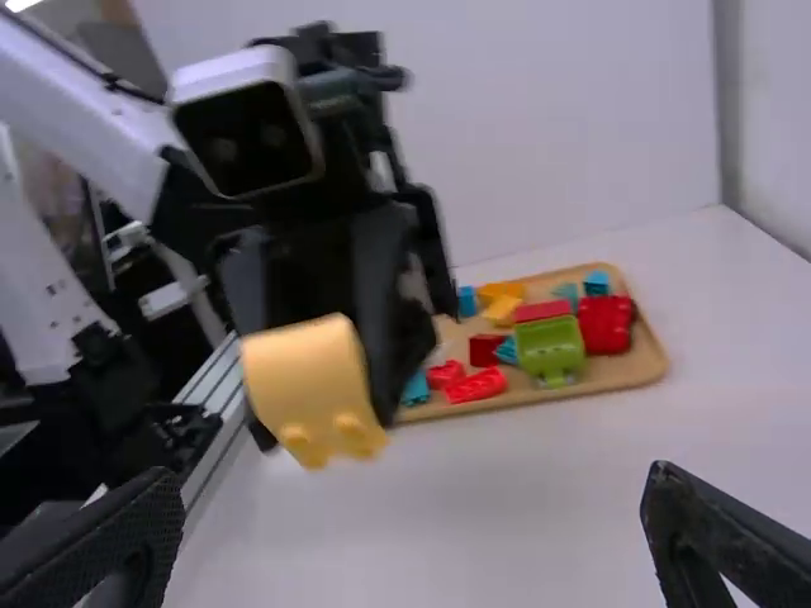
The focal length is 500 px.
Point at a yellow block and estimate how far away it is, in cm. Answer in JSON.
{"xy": [302, 367], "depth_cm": 13.6}
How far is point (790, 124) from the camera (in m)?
0.58
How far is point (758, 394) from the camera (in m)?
0.41
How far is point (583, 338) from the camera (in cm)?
52.4
